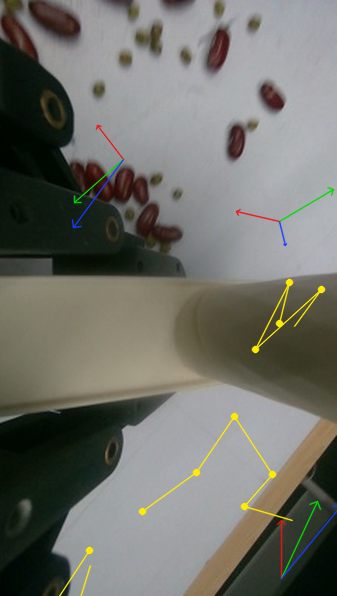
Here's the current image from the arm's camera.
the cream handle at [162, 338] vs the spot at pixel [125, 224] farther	the spot at pixel [125, 224]
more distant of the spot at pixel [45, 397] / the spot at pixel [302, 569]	the spot at pixel [302, 569]
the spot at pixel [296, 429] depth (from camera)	10 inches
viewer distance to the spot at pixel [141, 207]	5 inches
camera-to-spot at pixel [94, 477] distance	3 inches
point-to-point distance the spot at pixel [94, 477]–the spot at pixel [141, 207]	4 inches
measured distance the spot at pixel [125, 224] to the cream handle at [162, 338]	3 inches
